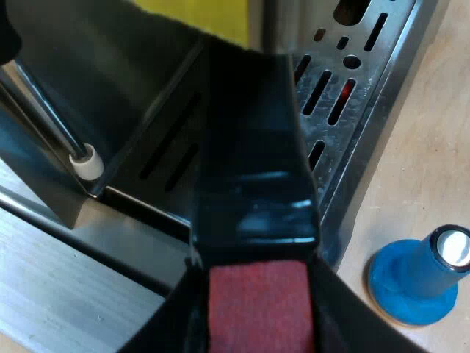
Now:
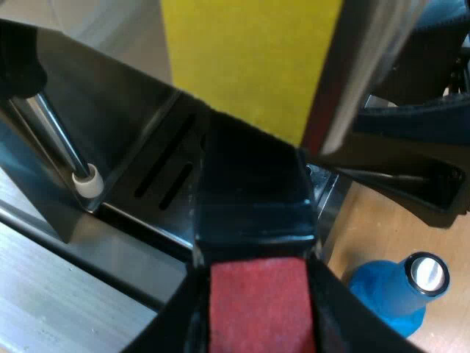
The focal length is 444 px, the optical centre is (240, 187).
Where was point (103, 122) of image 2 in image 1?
[99, 100]
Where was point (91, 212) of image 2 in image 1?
[95, 197]
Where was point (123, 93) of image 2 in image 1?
[119, 70]
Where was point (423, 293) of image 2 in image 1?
[452, 269]
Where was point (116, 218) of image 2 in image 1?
[121, 202]
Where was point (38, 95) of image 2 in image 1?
[16, 65]
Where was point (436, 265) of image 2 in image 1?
[466, 238]
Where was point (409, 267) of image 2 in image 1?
[435, 242]
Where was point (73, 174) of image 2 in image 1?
[70, 155]
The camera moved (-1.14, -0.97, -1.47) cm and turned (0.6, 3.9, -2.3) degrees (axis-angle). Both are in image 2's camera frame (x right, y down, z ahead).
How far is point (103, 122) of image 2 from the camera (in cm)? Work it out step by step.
In image 1: (99, 100)
Lens distortion: small
Corrected for the turn = (99, 100) rotated by (-0.6, -3.9, 2.3) degrees = (69, 96)
Disparity in x = 69 - 103 = -34 px
Pixels from centre = 69 - 240 = -171 px
Depth = (focal length * move right - pixels from centre * move ahead) / disparity = (444 * (-1.14) - (-171) * (-1.47)) / (-34) = (-506.16 - 251.37) / (-34) = -757.53 / (-34) = 22.3 cm
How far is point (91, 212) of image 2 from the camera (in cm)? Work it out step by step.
In image 1: (95, 197)
Lens distortion: small
Corrected for the turn = (95, 197) rotated by (-0.6, -3.9, 2.3) degrees = (60, 195)
Disparity in x = 60 - 91 = -31 px
Pixels from centre = 60 - 240 = -180 px
Depth = (focal length * move right - pixels from centre * move ahead) / disparity = (444 * (-1.14) - (-180) * (-1.47)) / (-31) = (-506.16 - 264.6) / (-31) = -770.76 / (-31) = 24.9 cm
